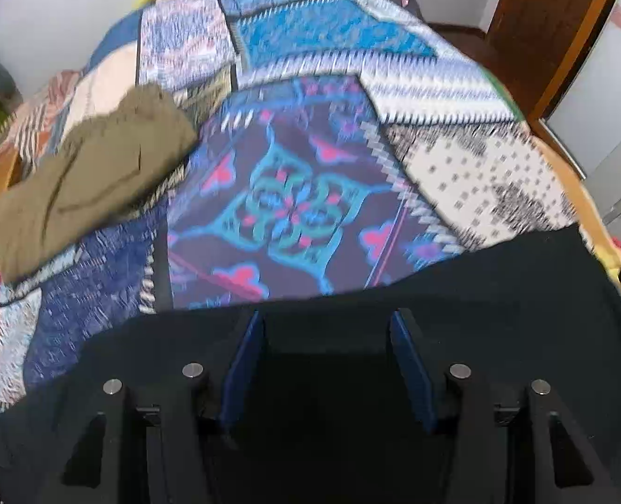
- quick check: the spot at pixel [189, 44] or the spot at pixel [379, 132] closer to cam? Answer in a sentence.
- The nearer one is the spot at pixel [379, 132].
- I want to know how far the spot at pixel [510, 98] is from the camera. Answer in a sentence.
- Its depth is about 32.3 cm.
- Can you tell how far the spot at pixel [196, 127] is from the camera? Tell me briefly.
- Around 24.6 cm.
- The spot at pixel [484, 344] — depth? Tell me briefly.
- Somewhere near 12.4 cm.
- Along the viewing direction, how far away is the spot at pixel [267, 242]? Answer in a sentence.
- That's 19.1 cm.
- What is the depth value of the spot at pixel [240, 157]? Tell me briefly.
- Looks like 21.4 cm.
